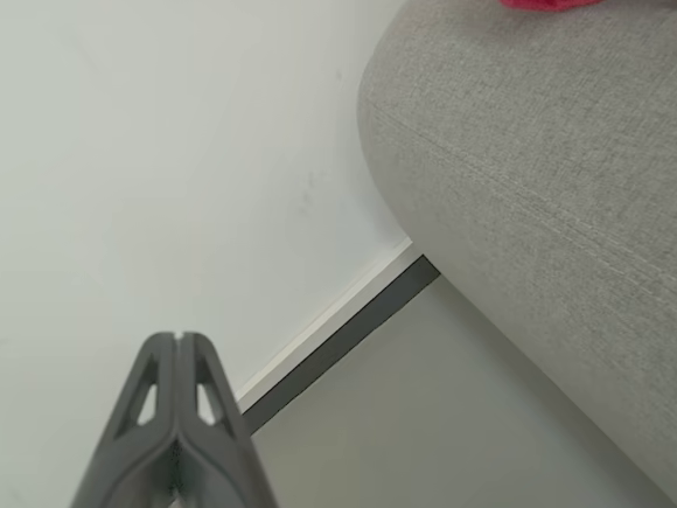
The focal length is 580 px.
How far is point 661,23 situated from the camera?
0.855 ft

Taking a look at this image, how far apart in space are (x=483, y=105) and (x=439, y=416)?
0.401 m

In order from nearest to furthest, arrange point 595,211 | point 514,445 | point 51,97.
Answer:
point 595,211 → point 51,97 → point 514,445

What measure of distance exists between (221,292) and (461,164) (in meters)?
0.396

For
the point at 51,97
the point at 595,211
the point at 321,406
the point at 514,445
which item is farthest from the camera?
the point at 321,406

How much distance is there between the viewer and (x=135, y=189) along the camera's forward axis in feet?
1.863

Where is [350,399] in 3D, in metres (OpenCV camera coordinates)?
(0.015, 0.180, 0.721)

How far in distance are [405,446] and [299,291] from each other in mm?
214

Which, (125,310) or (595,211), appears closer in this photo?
(595,211)

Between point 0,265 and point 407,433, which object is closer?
point 0,265

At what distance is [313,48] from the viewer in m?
0.576

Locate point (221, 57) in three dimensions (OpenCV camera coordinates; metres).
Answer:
(-0.110, -0.185, 0.545)

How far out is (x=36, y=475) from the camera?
68.8 cm

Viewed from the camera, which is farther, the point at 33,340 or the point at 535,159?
the point at 33,340

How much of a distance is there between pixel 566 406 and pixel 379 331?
0.810ft

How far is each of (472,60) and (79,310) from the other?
1.547ft

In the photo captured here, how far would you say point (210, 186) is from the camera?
0.598 metres

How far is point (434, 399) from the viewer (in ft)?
2.141

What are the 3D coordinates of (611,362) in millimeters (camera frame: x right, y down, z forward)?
(109, 45, 262)

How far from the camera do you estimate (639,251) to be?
241 millimetres

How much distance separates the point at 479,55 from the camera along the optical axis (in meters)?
0.339

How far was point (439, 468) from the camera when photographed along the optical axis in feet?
1.969

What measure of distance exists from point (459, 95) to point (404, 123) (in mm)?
50
